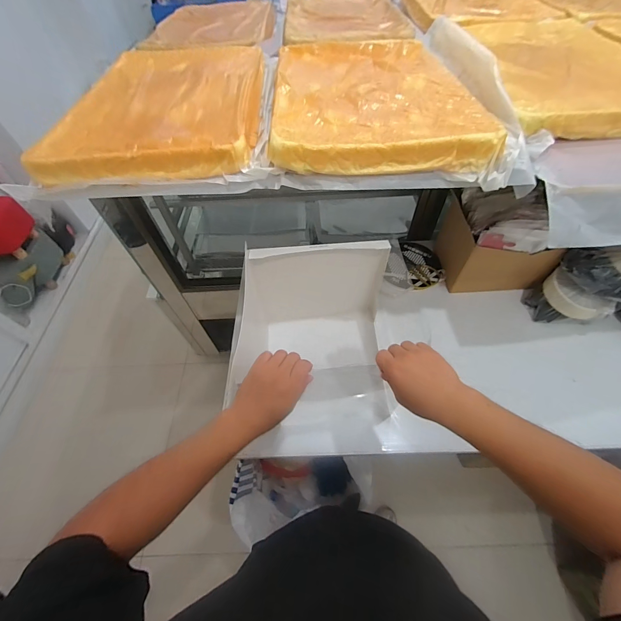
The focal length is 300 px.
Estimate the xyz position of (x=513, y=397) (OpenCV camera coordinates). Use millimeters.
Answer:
(463, 200, 693)

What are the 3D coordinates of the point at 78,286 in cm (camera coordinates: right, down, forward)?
(-132.0, -13.6, 172.1)

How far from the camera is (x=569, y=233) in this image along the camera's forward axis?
1.548 ft

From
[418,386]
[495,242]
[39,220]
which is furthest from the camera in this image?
[39,220]

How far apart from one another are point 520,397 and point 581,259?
33.3 cm

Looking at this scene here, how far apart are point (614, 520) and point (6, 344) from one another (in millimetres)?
1902

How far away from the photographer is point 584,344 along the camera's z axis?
70.5 centimetres

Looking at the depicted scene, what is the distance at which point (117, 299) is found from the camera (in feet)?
5.725

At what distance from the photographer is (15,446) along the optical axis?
1227 mm

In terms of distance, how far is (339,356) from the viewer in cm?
74.0

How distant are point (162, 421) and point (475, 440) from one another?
1.410 meters

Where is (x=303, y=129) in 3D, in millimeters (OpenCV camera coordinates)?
(-11, -305, 510)

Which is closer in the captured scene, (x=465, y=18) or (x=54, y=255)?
(x=465, y=18)

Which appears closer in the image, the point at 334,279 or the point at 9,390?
the point at 334,279

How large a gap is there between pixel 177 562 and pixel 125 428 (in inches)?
22.34

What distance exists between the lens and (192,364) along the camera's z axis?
1.519m

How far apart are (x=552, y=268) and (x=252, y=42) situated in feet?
3.255

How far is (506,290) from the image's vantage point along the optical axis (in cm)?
83.3

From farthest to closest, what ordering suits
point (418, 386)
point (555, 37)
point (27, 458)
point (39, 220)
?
point (39, 220), point (27, 458), point (555, 37), point (418, 386)

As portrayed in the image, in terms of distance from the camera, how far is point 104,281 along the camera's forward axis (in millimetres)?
1778

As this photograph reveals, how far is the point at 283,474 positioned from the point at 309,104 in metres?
0.885

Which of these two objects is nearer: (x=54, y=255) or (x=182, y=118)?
(x=182, y=118)

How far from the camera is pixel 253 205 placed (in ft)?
4.682
